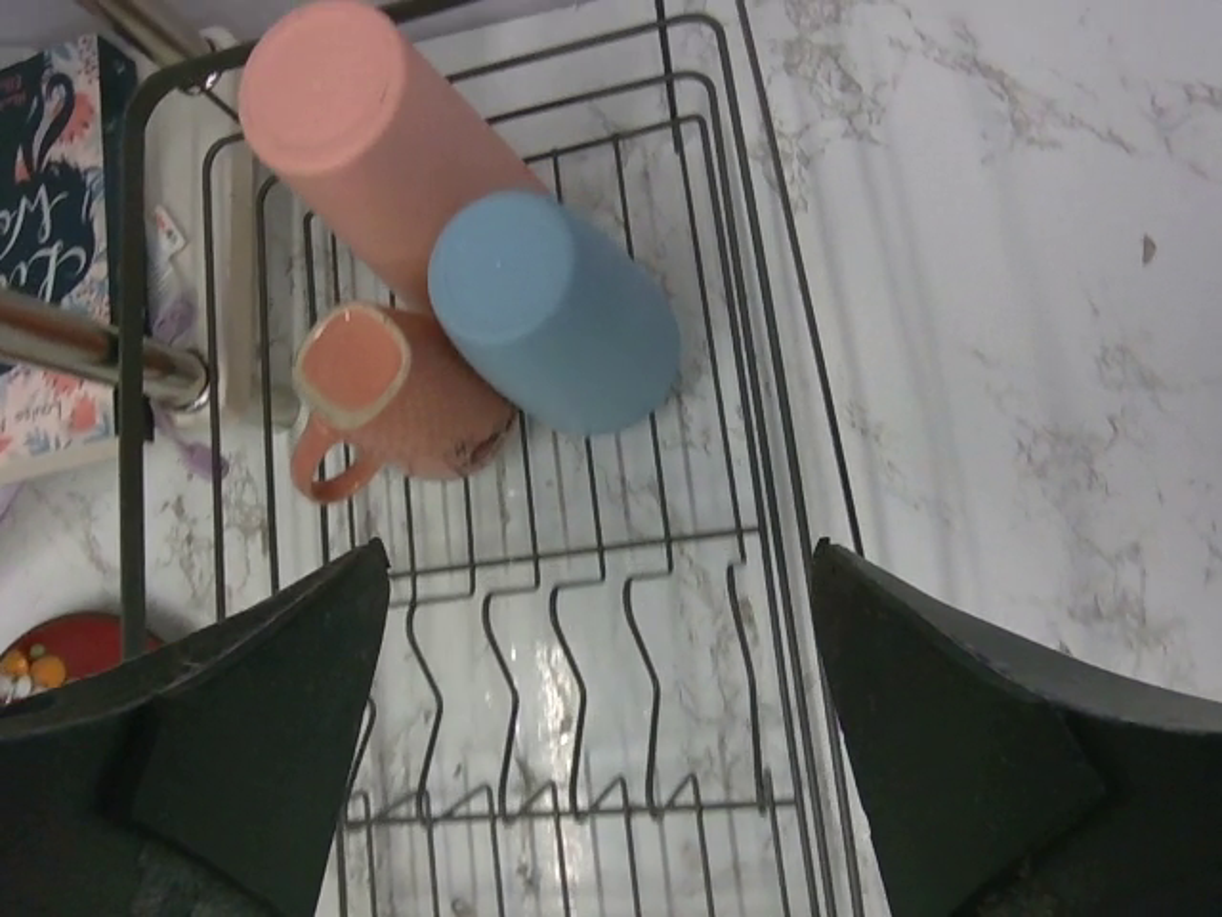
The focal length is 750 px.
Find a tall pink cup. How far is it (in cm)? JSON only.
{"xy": [346, 109], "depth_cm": 23.1}
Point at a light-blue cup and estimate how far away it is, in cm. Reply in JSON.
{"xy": [566, 325], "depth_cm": 23.6}
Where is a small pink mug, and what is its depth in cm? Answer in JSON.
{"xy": [388, 390], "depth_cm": 26.1}
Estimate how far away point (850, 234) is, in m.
0.342
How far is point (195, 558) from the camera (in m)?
0.400
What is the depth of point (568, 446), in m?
0.359
